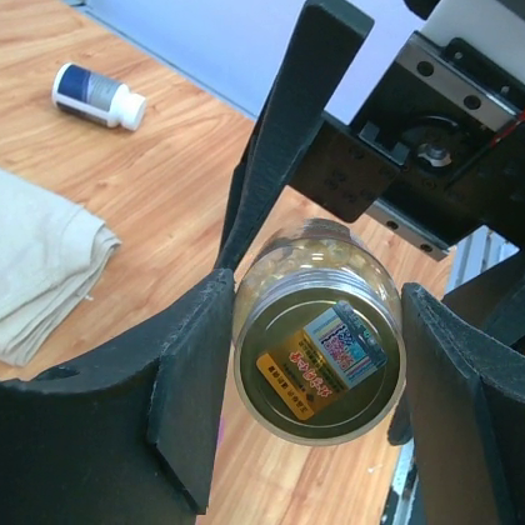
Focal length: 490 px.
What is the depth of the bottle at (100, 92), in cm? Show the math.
Actual size ≈ 4.9 cm
Edge pixels: (90, 119), (107, 78)
Apparent size = √((107 - 90)² + (119 - 78)²) = 44 px
Distance from the camera = focal length × actual size / apparent size = 490 × 4.9 / 44 = 54.6 cm
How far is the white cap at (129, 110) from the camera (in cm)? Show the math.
Actual size ≈ 3.9 cm
Edge pixels: (124, 127), (136, 93)
Apparent size = √((136 - 124)² + (127 - 93)²) = 36 px
Distance from the camera = focal length × actual size / apparent size = 490 × 3.9 / 36 = 53.1 cm
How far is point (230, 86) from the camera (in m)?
0.791
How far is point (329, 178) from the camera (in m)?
0.214
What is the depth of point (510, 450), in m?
0.063
